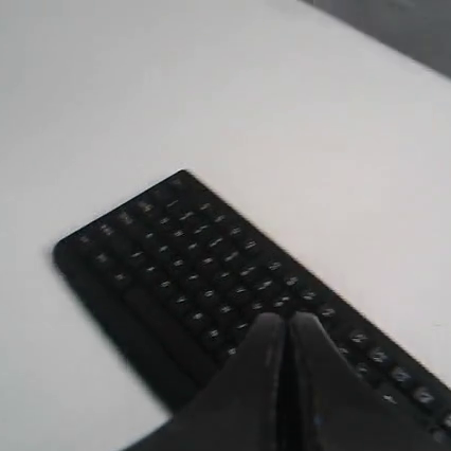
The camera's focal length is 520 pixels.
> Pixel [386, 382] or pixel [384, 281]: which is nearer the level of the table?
Pixel [384, 281].
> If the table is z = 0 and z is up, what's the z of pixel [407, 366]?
1 in.
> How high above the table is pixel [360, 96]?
0 in.
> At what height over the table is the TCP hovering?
10 in.
